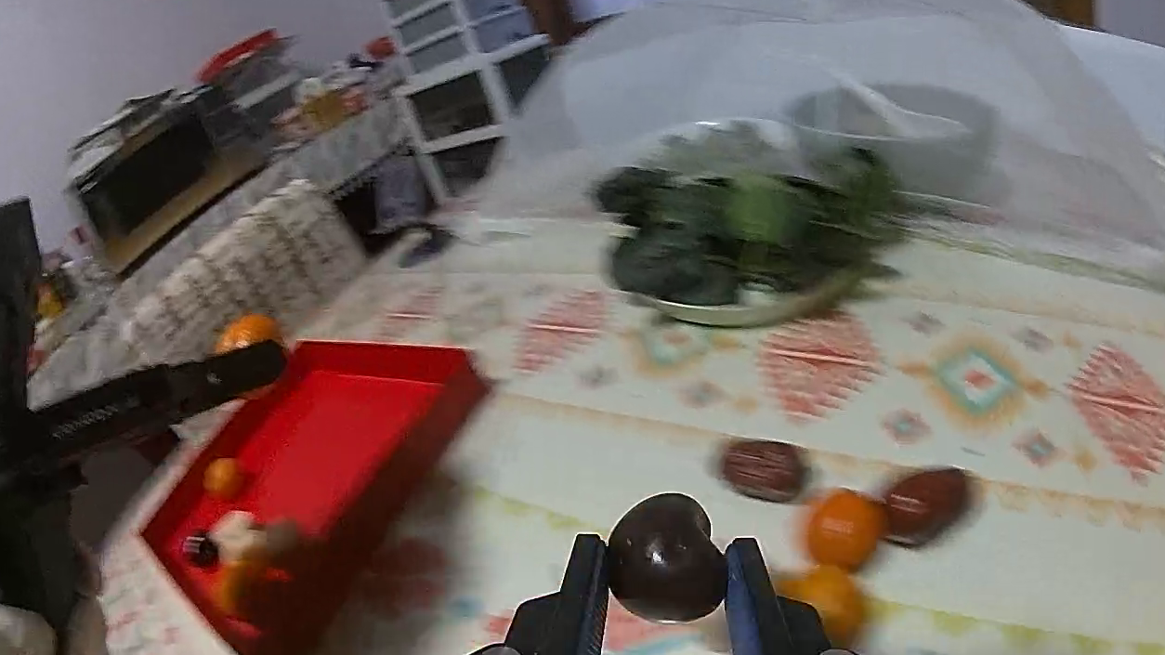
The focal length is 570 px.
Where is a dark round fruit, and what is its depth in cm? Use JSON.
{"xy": [669, 568], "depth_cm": 11.2}
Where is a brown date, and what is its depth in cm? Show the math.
Position in the image: (764, 470)
Endpoints: (715, 464), (810, 476)
Apparent size = √((810 - 715)² + (476 - 464)²) = 96 px
True size ≈ 4.3 cm
Distance = focal length × true size / apparent size = 570 × 4.3 / 96 = 25.5 cm
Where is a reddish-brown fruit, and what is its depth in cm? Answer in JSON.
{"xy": [931, 500], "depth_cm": 20.5}
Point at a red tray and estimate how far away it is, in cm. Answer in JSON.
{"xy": [344, 414], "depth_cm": 39.1}
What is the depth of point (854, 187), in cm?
34.5
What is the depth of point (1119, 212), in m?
0.285
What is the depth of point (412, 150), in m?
1.513
